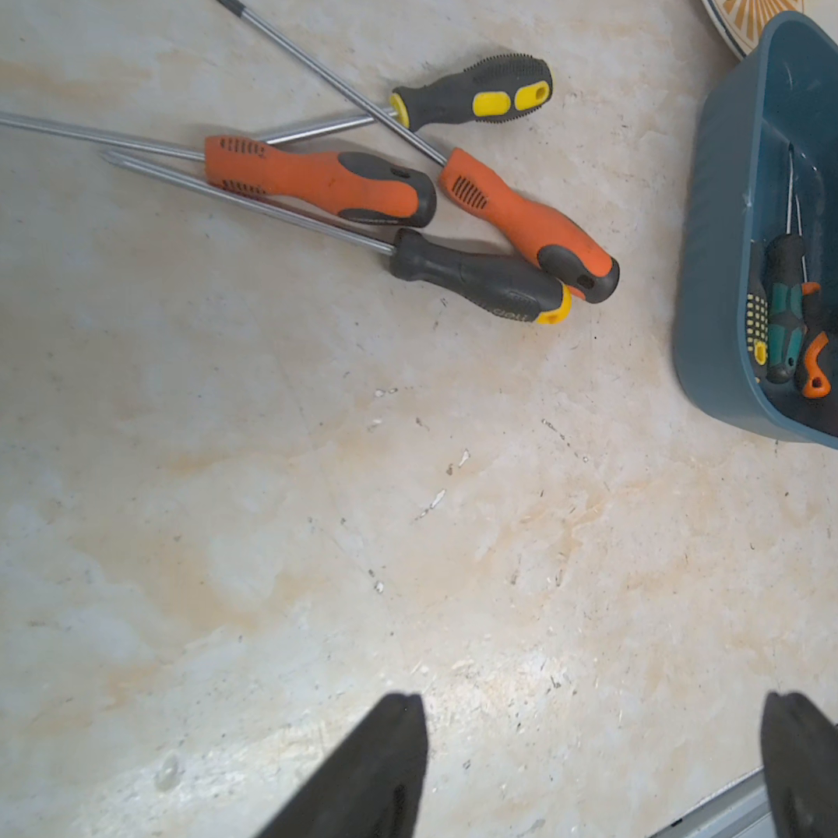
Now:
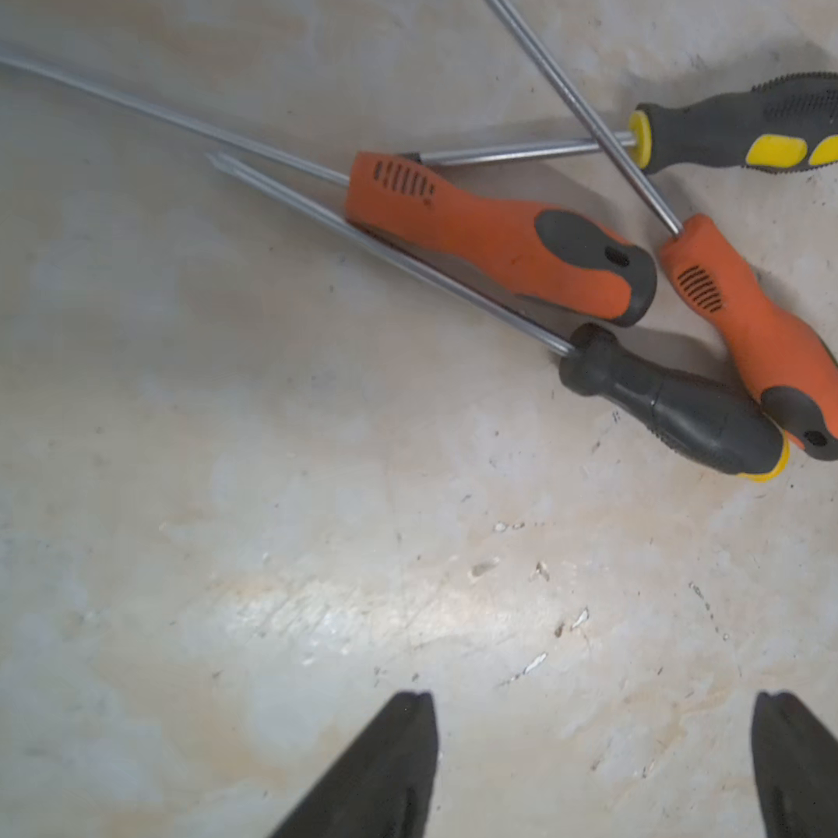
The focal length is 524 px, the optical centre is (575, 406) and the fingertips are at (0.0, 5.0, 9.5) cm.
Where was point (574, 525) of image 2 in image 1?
[436, 385]
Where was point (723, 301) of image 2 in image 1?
[486, 196]
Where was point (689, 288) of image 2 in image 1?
[462, 195]
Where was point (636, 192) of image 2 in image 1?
[409, 144]
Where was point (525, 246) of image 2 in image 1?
[334, 172]
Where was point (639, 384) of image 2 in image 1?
[444, 260]
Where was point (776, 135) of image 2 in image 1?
[486, 92]
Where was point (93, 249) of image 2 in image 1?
[27, 228]
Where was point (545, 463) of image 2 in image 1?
[399, 341]
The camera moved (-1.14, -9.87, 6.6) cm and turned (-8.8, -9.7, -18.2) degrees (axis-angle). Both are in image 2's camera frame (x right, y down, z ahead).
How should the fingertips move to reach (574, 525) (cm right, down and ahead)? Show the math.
Same point in image 1: (436, 385)
Lens distortion: small
With the camera's turn undone = (436, 385) rotated by (8.8, 9.7, 18.2) degrees = (550, 278)
Parallax in y = 278 − 525 = -247 px
Pixels from centre = 278 − 406 = -128 px
Depth = (focal length × move down − pixels from centre × move ahead) / parallax = (524 × (-9.87) − (-128) × 6.6) / (-247) = (-5171.88 − (-844.8)) / (-247) = -4327.08 / (-247) = 17.5 cm
Right of the camera ≈ 0.0 cm
Down from the camera ≈ 3.7 cm
From the fingertips = (right, down, depth) − fingertips = (0.0, 3.7, 17.5) − (0.0, 5.0, 9.5) = (0.0, -1.3, 8.0) cm
Is that point where the fingertips would close? no
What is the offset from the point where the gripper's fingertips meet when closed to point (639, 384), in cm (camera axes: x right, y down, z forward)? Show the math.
Same point in image 1: (444, 260)
Lens distortion: small
With the camera's turn undone = (444, 260) rotated by (8.8, 9.7, 18.2) degrees = (596, 152)
Parallax in y = 152 − 384 = -232 px
Pixels from centre = 152 − 406 = -254 px
Depth = (focal length × move down − pixels from centre × move ahead) / parallax = (524 × (-9.87) − (-254) × 6.6) / (-232) = (-5171.88 − (-1676.4)) / (-232) = -3495.48 / (-232) = 15.1 cm
Right of the camera = (x − centre x) × depth / focal length = (639 − 575) × 15.1 / 524 = 1.8 cm
Down from the camera = (y − centre y) × depth / focal length = (384 − 406) × 15.1 / 524 = -0.6 cm
From the fingertips = (right, down, depth) − fingertips = (1.8, -0.6, 15.1) − (0.0, 5.0, 9.5) = (1.8, -5.6, 5.6) cm
Is that point where the fingertips would close? no
